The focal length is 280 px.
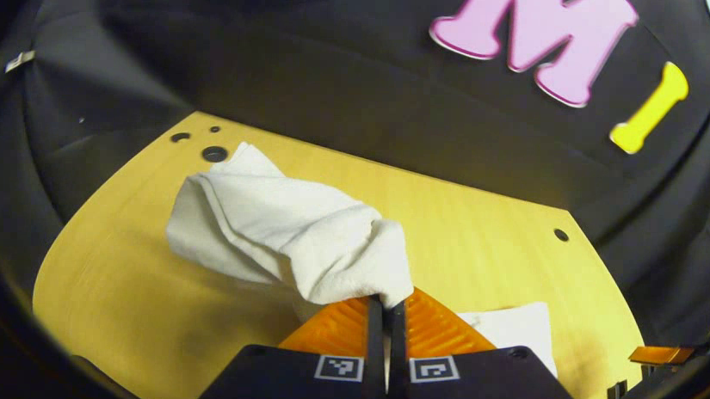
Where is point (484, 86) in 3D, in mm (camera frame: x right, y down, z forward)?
(203, -200, 367)

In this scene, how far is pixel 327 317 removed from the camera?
11.1 cm

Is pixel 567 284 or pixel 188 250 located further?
pixel 567 284

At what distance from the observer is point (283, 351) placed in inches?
3.01

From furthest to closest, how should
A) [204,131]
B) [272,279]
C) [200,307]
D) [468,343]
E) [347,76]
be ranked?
[204,131] > [347,76] > [200,307] > [272,279] > [468,343]

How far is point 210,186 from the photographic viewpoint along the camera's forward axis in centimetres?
14.7

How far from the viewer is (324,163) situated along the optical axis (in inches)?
22.55

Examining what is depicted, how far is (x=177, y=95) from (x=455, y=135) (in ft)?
1.965

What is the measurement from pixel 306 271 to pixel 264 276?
0.113 ft

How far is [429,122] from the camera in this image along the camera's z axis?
0.460m

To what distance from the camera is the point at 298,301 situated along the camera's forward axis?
15.3 cm

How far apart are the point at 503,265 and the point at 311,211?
485 mm

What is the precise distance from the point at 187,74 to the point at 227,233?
491mm

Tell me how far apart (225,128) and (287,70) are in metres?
0.255

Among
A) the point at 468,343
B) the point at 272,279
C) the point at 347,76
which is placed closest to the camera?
the point at 468,343

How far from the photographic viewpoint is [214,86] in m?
0.456

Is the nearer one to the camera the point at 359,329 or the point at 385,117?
the point at 359,329

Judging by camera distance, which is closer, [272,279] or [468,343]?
[468,343]

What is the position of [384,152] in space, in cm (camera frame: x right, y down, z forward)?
(5.9, -10.9, 55.3)

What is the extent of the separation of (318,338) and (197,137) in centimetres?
59.2

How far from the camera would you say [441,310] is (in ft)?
0.365

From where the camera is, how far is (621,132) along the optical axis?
34.8 cm

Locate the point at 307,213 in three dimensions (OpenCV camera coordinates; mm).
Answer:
(-26, 9, 152)
